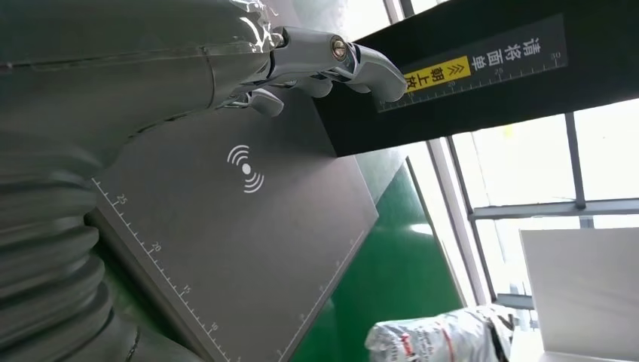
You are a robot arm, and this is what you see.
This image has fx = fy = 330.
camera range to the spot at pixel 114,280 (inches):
10.5
